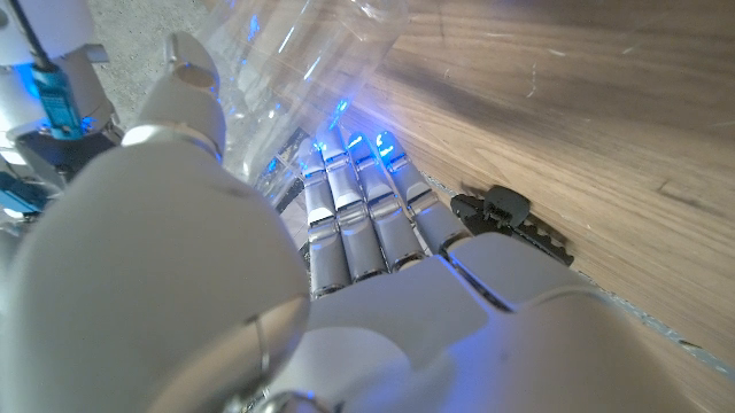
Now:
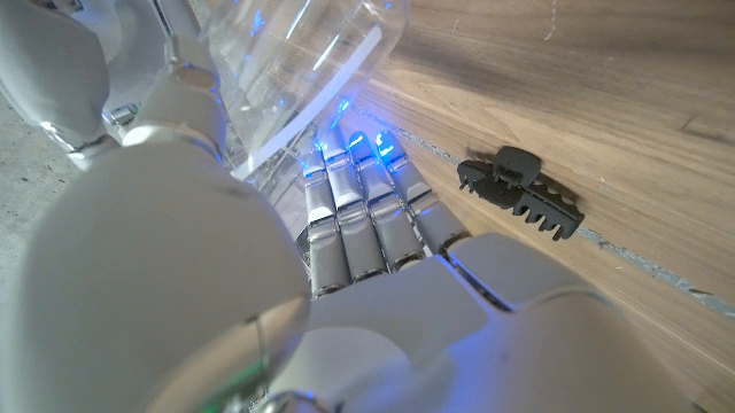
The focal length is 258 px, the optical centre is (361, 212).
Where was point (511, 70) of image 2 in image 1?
[498, 119]
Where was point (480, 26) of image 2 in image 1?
[468, 78]
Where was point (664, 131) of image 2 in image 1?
[642, 190]
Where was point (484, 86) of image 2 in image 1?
[473, 129]
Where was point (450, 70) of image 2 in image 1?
[442, 111]
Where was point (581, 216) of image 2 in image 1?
[570, 258]
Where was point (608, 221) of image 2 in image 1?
[596, 266]
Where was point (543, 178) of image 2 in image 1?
[533, 219]
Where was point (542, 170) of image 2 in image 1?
[532, 211]
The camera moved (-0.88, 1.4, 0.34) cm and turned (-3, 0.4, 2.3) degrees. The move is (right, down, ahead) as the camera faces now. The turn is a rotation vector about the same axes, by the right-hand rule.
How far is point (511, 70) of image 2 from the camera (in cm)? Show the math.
Same point in image 1: (498, 119)
Lens distortion: small, but non-square pixels can throw off triangulation
Estimated depth ≈ 16.2 cm
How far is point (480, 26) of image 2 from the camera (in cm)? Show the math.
Same point in image 1: (468, 78)
Lens distortion: small, but non-square pixels can throw off triangulation
Estimated depth ≈ 15.5 cm
